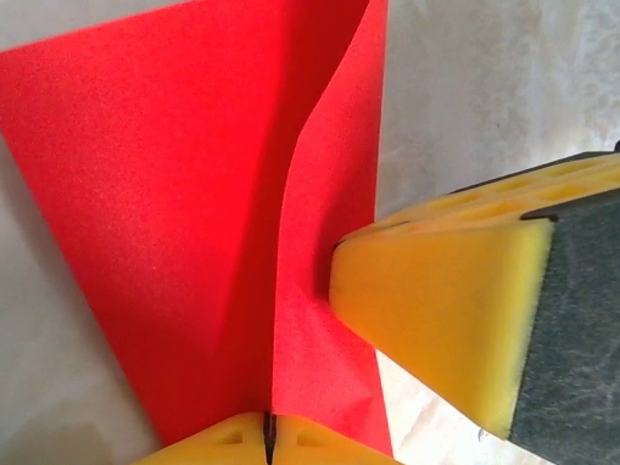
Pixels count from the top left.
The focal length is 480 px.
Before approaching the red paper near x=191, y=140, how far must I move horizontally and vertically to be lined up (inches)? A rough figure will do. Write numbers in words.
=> Left: one inch, then up: two inches
